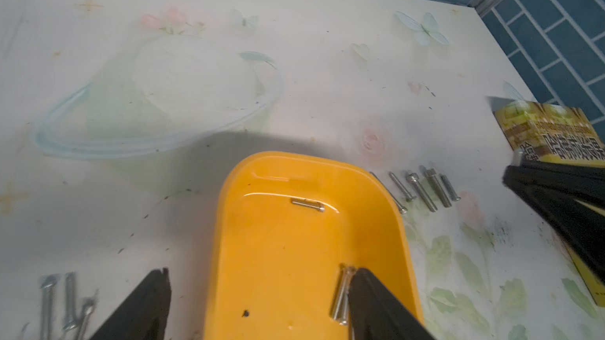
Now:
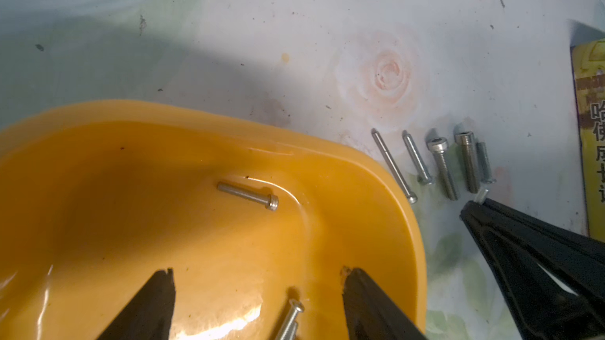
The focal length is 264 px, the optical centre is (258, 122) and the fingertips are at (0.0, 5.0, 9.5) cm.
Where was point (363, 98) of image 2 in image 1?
[360, 156]
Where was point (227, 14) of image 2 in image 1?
[281, 122]
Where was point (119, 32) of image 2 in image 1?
[237, 135]
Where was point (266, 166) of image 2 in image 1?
[314, 188]
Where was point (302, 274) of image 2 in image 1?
[345, 255]
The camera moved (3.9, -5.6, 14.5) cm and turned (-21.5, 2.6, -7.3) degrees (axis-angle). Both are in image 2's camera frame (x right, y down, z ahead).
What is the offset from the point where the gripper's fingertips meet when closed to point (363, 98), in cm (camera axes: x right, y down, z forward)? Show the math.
Match in image 1: (360, 156)
Lens distortion: small, but non-square pixels can throw off triangulation
Depth ≈ 18.8 cm
Right of the camera = (x - centre x) * depth / focal length = (363 - 258) * 18.8 / 264 = 7.5 cm
Down from the camera = (y - centre y) * depth / focal length = (98 - 122) * 18.8 / 264 = -1.7 cm
Offset = (right, down, depth) - fingertips = (7.5, -1.7, 18.8) - (0.0, 5.0, 9.5) = (7.5, -6.7, 9.3) cm
Would closing now pinch that exact spot? no
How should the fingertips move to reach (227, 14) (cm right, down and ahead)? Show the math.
Match in image 1: (281, 122)
Lens distortion: small
With the camera's turn undone = (281, 122) rotated by (21.5, -2.6, 7.3) degrees = (277, 21)
Disparity in x = 277 - 227 = 50 px
Pixels from centre = 277 - 258 = 19 px
Depth = (focal length * move right - pixels from centre * move ahead) / disparity = (264 * 3.9 - 19 * 14.5) / 50 = (1029.6 - 275.5) / 50 = 754.1 / 50 = 15.1 cm
Right of the camera ≈ -1.8 cm
Down from the camera ≈ -5.8 cm
Offset = (right, down, depth) - fingertips = (-1.8, -5.8, 15.1) - (0.0, 5.0, 9.5) = (-1.8, -10.8, 5.6) cm
Would closing now pinch that exact spot? no
